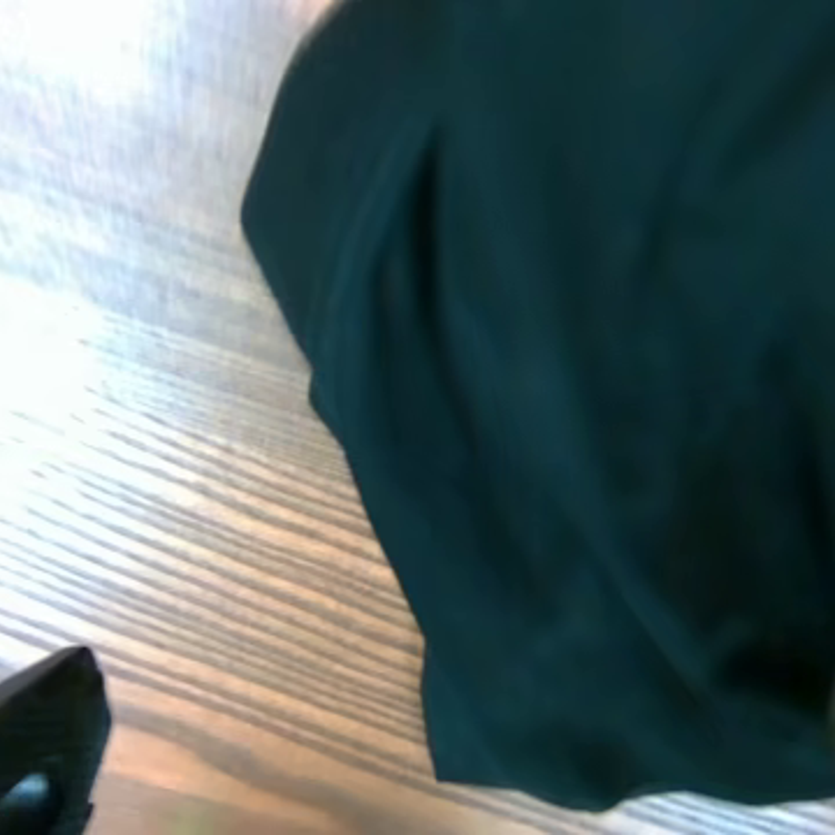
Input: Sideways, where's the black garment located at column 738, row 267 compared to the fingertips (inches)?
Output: Around 3.0 inches to the right.
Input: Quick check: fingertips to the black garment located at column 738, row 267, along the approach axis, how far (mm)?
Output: 142 millimeters.
